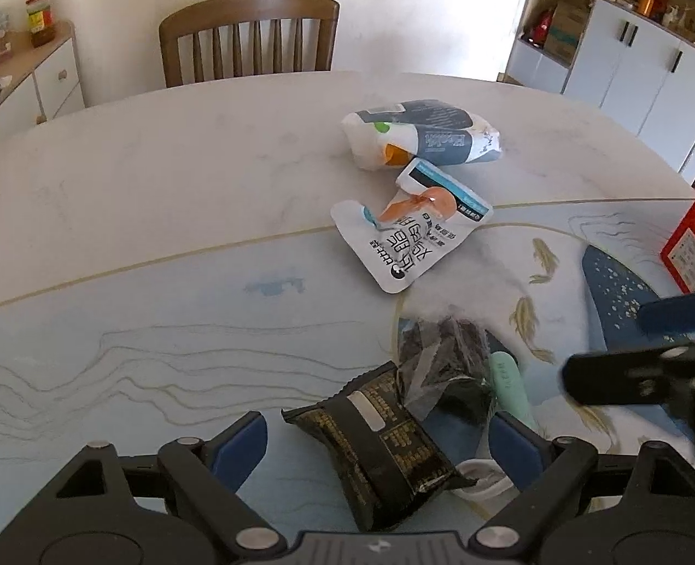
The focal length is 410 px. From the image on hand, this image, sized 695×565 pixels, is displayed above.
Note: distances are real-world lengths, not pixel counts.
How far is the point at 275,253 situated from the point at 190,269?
0.181ft

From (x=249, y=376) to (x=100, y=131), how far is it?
0.346 metres

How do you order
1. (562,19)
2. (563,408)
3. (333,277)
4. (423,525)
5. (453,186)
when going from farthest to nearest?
(562,19)
(453,186)
(333,277)
(563,408)
(423,525)

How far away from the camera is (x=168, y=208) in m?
0.281

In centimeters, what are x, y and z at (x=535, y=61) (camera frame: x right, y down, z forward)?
(126.8, -159.2, 237.1)

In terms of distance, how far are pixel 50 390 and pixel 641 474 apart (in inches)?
10.16

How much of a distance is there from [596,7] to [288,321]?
272.2cm

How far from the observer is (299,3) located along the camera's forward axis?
856 mm

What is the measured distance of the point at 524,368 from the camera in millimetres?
215

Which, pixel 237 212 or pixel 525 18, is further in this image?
pixel 525 18

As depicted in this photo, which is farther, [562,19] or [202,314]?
[562,19]

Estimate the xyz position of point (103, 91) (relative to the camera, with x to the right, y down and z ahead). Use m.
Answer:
(-0.682, -0.542, 0.903)

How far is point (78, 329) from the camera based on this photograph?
20.7 cm

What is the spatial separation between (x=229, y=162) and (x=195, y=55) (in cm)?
74.5

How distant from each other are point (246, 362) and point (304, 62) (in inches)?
40.16

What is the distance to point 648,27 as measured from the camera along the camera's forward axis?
56.79 inches

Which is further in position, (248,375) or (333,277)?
(333,277)

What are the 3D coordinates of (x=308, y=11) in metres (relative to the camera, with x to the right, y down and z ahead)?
(-0.112, -0.688, 0.872)

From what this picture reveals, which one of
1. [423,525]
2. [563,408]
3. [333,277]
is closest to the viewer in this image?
[423,525]

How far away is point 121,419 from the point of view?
17.5cm

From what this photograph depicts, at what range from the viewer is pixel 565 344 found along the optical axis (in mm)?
228

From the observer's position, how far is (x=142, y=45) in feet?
2.817

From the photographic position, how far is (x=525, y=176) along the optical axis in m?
0.357
